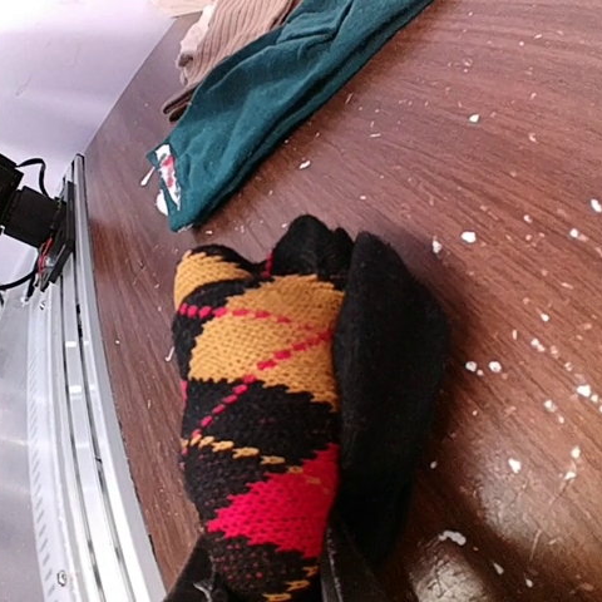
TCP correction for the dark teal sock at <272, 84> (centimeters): left: 0.0 and up: 10.6
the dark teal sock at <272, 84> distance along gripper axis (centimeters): 14.6
